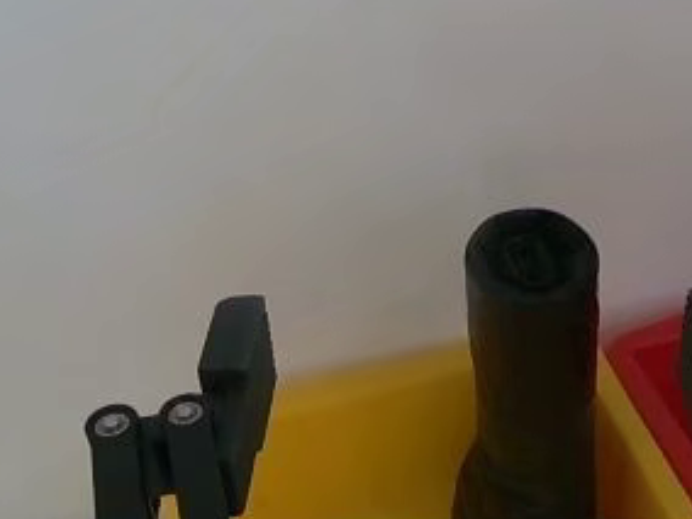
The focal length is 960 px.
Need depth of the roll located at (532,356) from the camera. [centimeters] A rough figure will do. 29 centimeters.
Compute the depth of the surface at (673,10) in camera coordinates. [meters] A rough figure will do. 0.33 meters.
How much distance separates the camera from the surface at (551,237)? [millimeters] 302 millimeters.
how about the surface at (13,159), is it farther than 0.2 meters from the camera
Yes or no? Yes.
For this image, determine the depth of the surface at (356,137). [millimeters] 331 millimeters.
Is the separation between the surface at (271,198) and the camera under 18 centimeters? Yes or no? No.
